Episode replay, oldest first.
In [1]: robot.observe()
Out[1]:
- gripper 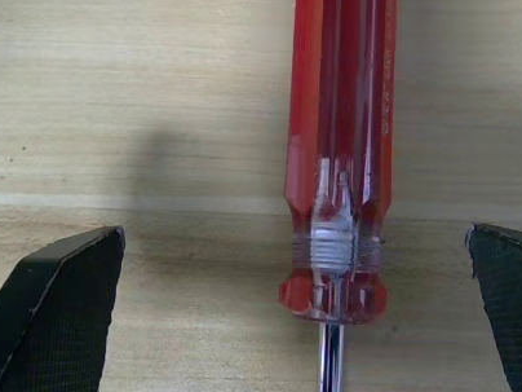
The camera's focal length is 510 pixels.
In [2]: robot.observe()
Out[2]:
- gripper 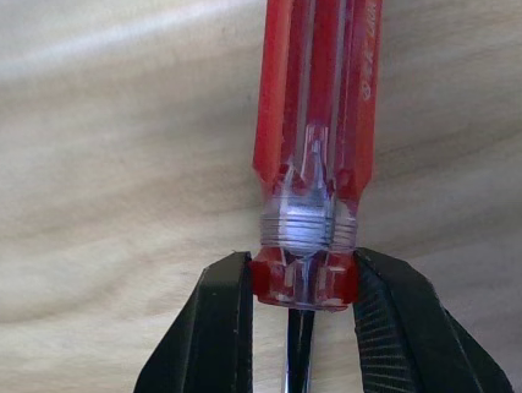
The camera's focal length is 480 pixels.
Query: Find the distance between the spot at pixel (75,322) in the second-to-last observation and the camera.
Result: The distance between the lens and the spot at pixel (75,322) in the second-to-last observation is 76 millimetres.
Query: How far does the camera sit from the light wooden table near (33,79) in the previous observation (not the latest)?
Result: Along the camera's viewing axis, the light wooden table near (33,79) in the previous observation (not the latest) is 124 millimetres out.
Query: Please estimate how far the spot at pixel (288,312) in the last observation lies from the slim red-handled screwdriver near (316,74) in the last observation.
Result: The segment joining the spot at pixel (288,312) in the last observation and the slim red-handled screwdriver near (316,74) in the last observation has a length of 54 millimetres.
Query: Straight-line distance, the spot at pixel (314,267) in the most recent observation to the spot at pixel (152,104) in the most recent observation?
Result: As the crow flies, the spot at pixel (314,267) in the most recent observation to the spot at pixel (152,104) in the most recent observation is 66 millimetres.
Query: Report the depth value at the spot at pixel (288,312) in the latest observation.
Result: The spot at pixel (288,312) in the latest observation is at a depth of 111 millimetres.
